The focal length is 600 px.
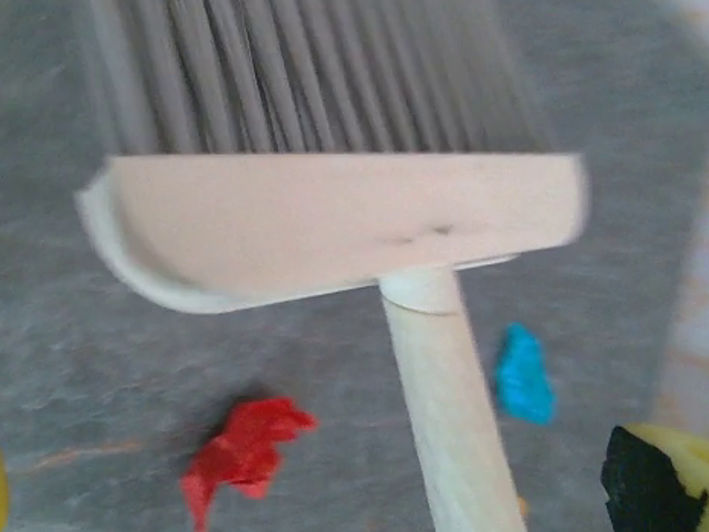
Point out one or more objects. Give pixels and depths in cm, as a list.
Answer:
- grey bristles [301,51]: 13.8 cm

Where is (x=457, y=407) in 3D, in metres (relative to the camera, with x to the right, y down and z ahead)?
(0.024, 0.034, 0.149)

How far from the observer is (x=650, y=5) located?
60.3 cm

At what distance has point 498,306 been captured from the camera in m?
0.496

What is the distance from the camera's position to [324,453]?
401 millimetres

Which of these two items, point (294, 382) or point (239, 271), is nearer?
point (239, 271)

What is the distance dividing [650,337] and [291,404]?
1.460 ft

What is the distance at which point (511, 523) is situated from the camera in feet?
0.487

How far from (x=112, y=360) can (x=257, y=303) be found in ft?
0.717

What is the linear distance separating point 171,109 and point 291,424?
0.874 feet

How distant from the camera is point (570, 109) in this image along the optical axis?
534 millimetres

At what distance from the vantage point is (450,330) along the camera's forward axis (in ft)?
0.501

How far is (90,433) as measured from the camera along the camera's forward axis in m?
0.305

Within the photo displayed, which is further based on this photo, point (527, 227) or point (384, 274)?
point (527, 227)

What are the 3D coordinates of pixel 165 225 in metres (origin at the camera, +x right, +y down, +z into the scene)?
(-0.035, -0.007, 0.108)

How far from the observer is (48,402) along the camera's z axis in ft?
0.952

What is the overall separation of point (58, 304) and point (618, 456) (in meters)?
0.271

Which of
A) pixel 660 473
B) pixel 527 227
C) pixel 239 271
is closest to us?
pixel 660 473
